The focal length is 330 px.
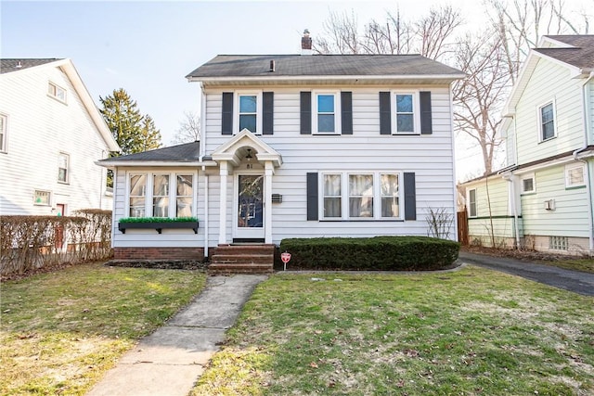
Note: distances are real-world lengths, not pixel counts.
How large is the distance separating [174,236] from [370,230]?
6040mm

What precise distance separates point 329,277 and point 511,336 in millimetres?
4170

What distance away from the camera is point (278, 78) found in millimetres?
10188

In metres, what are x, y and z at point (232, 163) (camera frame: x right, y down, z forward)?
(-1.93, -1.03, 9.99)

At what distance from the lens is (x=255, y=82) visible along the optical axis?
10375mm

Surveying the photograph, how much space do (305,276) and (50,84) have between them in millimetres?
14851

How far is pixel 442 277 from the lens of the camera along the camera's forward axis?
754 cm

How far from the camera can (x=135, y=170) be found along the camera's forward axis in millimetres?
10477

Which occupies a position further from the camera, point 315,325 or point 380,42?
point 380,42

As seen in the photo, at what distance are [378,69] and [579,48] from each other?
7992 millimetres

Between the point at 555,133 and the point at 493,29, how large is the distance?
41.7 feet

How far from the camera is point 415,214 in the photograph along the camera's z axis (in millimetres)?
10250

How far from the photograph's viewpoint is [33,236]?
8164mm

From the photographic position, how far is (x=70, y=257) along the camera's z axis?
984cm

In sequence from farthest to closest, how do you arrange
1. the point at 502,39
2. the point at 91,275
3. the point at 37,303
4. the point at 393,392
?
the point at 502,39
the point at 91,275
the point at 37,303
the point at 393,392

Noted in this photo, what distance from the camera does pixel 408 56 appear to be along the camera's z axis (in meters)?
12.4

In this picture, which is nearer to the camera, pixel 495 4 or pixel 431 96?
pixel 431 96

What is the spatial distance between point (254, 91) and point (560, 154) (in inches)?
402

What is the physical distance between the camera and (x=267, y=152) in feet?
31.0

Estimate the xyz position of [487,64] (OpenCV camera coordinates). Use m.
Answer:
(11.78, -8.25, 20.59)

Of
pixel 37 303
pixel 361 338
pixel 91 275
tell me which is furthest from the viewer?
pixel 91 275

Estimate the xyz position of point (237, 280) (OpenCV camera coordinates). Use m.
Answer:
(-1.35, 1.86, 7.50)
